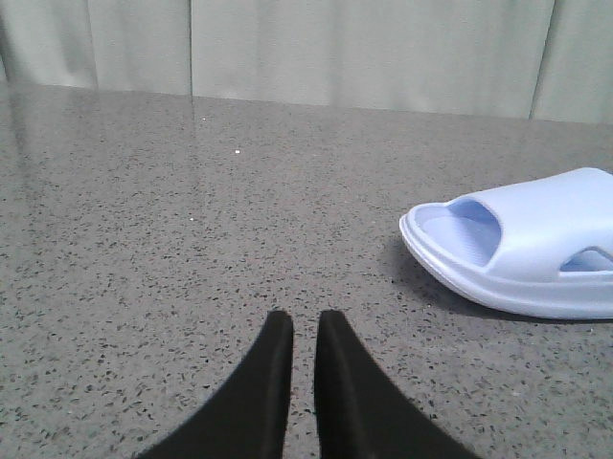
In the real scene, the slipper @ 523,243 and the surface at 437,209 are separated by 7 centimeters, point to point.
Given the slipper @ 523,243 and the surface at 93,435, the farther one from the lens is the slipper @ 523,243.
Out of the surface at 398,270 and the surface at 425,408, closest to the camera is the surface at 425,408.
distance from the surface at 580,53 to the surface at 532,430 is roughly 53 centimeters
In this image, the depth of the surface at 134,280 is roughly 26 centimeters.
